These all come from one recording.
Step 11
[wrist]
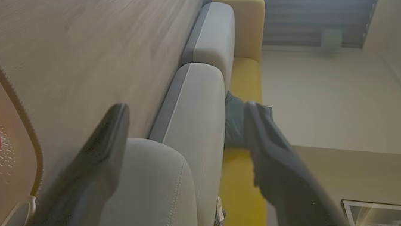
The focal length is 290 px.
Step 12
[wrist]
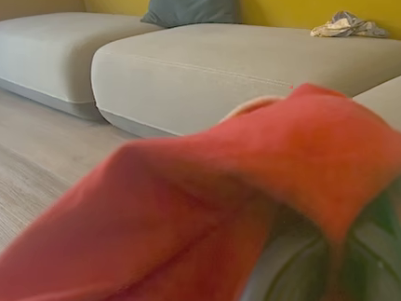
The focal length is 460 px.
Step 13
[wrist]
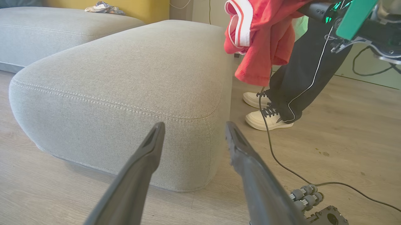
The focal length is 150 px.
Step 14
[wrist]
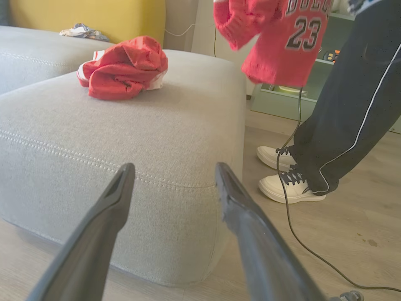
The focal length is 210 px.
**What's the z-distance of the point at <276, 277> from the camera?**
0.2 feet

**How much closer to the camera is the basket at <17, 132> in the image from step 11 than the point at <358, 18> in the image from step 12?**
3.2 feet

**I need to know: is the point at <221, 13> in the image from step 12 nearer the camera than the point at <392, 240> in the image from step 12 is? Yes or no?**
No

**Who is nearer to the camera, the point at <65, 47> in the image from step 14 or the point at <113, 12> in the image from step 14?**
The point at <65, 47> in the image from step 14

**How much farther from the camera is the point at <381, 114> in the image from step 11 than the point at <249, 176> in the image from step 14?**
6.3 feet

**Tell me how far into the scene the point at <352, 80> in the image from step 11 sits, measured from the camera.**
10.8 feet

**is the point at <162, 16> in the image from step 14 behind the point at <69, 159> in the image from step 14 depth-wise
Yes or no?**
Yes

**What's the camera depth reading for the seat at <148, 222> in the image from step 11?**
2.1 feet

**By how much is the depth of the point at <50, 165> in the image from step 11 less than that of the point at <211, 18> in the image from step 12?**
3.6 feet

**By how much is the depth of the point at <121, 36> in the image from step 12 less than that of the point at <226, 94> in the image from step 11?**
1.0 feet

